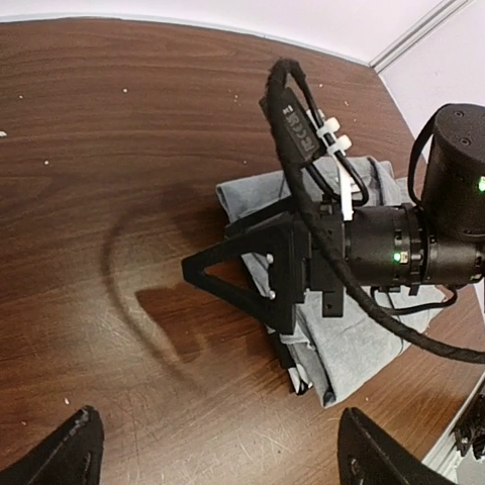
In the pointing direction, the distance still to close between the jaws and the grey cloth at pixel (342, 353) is 5.9 in.
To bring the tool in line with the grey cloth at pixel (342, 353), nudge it right.
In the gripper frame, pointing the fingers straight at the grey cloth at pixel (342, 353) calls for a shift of 4.1 in to the right and 4.1 in down.
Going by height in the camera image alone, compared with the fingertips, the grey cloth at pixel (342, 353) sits higher.
